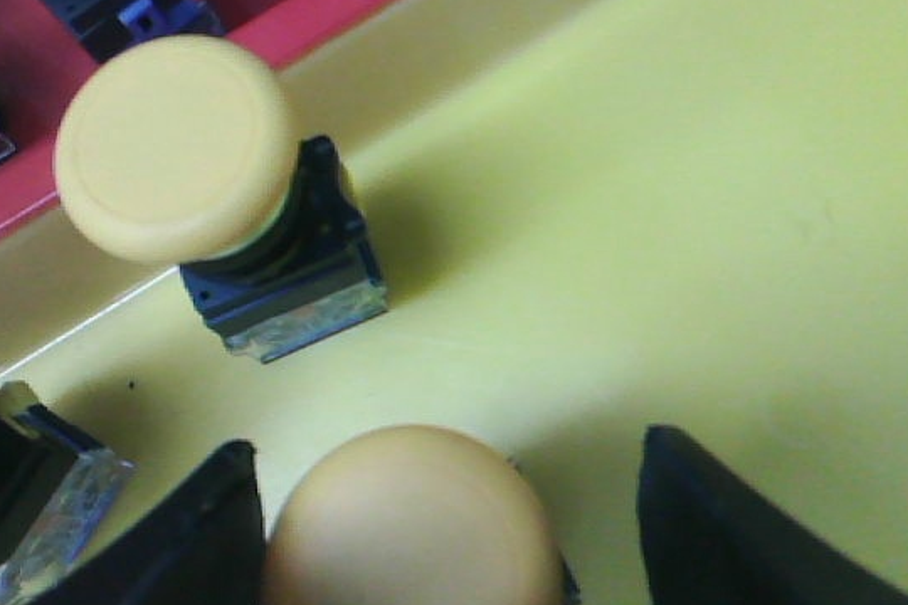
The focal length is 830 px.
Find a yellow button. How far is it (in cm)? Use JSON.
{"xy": [177, 143], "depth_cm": 12.8}
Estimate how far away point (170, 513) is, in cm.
9.1
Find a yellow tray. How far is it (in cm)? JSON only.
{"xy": [663, 147], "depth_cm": 20.1}
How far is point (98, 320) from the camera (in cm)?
20.5
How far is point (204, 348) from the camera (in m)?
0.200
